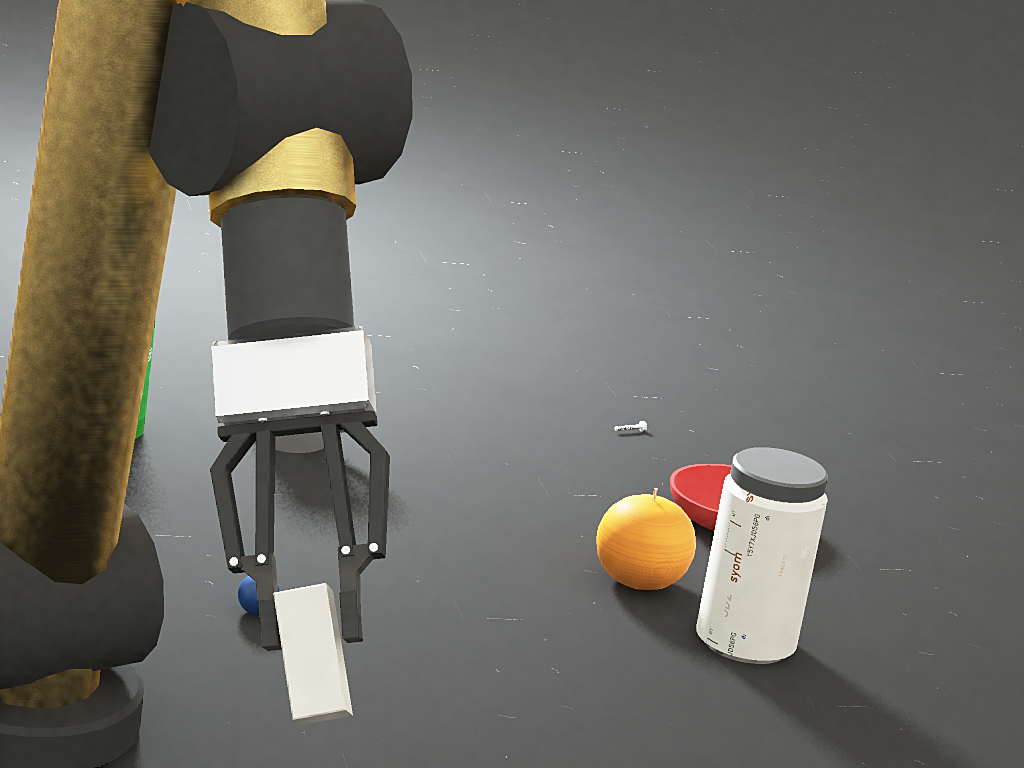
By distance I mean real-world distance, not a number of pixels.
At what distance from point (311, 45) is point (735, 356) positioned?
1.18m

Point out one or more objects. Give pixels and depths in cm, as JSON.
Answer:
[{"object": "jar", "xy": [762, 555], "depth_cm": 181.3}]

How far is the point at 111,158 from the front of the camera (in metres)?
1.41

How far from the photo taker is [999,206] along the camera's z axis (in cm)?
318.6

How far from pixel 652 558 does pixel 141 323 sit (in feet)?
1.85

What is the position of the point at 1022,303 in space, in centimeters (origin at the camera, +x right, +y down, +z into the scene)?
(57.3, -9.0, 280.5)

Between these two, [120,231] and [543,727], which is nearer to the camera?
[120,231]

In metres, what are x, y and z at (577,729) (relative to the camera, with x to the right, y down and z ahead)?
(0.045, 0.237, 1.714)

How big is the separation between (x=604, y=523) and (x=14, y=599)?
559 millimetres

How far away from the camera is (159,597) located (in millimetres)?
1572

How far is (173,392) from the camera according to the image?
218.1 centimetres

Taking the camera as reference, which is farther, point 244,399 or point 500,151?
point 500,151

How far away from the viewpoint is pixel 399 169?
293.9 centimetres

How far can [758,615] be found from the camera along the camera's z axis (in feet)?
6.00

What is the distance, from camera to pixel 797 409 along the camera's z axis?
7.789 feet

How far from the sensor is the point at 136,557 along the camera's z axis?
1566 mm

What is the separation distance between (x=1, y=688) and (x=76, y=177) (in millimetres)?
337

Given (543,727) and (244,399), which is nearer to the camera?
(244,399)
